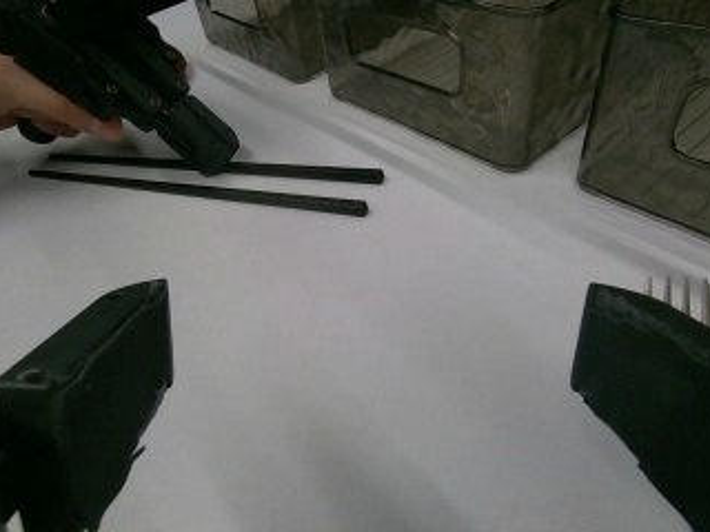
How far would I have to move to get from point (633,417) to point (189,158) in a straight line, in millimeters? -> 250
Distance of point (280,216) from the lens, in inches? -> 9.6
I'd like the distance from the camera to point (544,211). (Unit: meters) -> 0.217
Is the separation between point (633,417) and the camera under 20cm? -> yes
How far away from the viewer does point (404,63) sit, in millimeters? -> 325
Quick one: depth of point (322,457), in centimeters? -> 15.5
